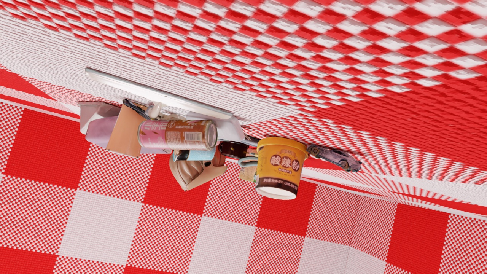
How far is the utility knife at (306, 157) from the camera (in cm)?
94.5
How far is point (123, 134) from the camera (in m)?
0.782
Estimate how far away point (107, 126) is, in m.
0.914
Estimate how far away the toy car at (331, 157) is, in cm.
74.9
